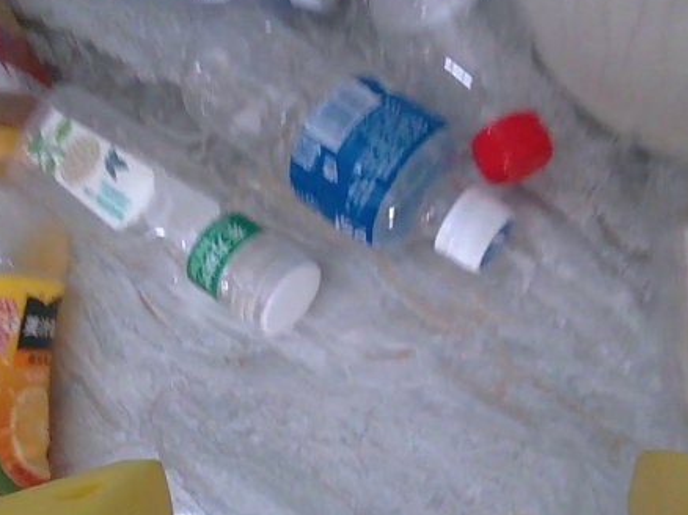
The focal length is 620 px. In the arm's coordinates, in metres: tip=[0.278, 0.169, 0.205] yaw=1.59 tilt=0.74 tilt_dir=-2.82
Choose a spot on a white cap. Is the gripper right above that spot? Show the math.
White cap: at (476, 225)
Spot straight below the gripper: (512, 437)
Error right in the picture ≈ -0.004 m
Error up in the picture ≈ 0.082 m
Picture right, in the arm's axes = (cos(yaw), sin(yaw)) = (cos(1.59), sin(1.59)) = (-0.019, 1.000)
Picture up, in the arm's axes = (-sin(yaw), cos(yaw)) = (-1.000, -0.019)
Move = error right · picture right + error up · picture up = -0.004 · (-0.019, 1.000) + 0.082 · (-1.000, -0.019) = (-0.082, -0.006) m
Target = tip + move = (0.278, 0.169) + (-0.082, -0.006) = (0.196, 0.163) m
Length of the move = √((-0.082)² + (-0.006)²) = 0.082 m
Lined up (within 0.02 m)? 0.082 ≥ 0.02, so no
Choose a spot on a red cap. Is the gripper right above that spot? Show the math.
Red cap: at (511, 149)
Spot straight below the gripper: (512, 437)
Error right in the picture ≈ 0.011 m
Error up in the picture ≈ 0.112 m
Picture right, in the arm's axes = (cos(yaw), sin(yaw)) = (cos(1.59), sin(1.59)) = (-0.019, 1.000)
Picture up, in the arm's axes = (-sin(yaw), cos(yaw)) = (-1.000, -0.019)
Move = error right · picture right + error up · picture up = 0.011 · (-0.019, 1.000) + 0.112 · (-1.000, -0.019) = (-0.112, 0.009) m
Target = tip + move = (0.278, 0.169) + (-0.112, 0.009) = (0.166, 0.178) m
Length of the move = √((-0.112)² + 0.009²) = 0.112 m
Lined up (within 0.02 m)? 0.112 ≥ 0.02, so no
